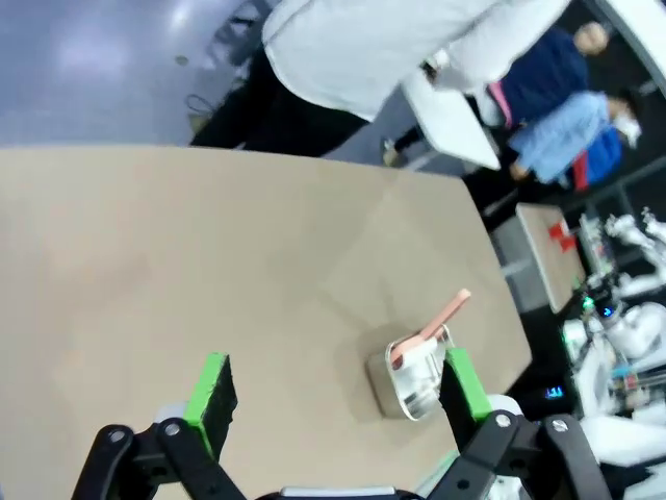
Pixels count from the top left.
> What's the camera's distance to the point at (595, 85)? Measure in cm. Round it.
298 cm
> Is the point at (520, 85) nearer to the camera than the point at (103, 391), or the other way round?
the point at (103, 391)
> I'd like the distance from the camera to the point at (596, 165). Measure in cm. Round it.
248 cm
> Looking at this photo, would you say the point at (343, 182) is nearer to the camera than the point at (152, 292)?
no
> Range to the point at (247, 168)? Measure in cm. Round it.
56 cm
